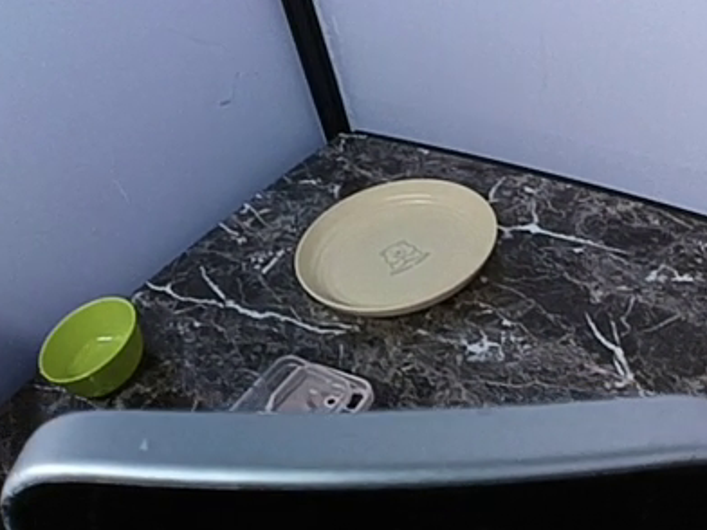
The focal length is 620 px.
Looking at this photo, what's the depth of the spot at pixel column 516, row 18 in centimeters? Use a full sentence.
The spot at pixel column 516, row 18 lies at roughly 59 centimetres from the camera.

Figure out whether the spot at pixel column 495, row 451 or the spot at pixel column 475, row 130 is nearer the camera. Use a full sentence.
Between the spot at pixel column 495, row 451 and the spot at pixel column 475, row 130, the nearer to the camera turns out to be the spot at pixel column 495, row 451.

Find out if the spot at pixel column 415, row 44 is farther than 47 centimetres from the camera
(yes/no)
yes

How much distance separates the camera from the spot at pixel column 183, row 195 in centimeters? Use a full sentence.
As far as I can tell, the spot at pixel column 183, row 195 is 78 centimetres from the camera.

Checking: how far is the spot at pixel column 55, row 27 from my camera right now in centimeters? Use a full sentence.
From the viewpoint of this photo, the spot at pixel column 55, row 27 is 59 centimetres away.

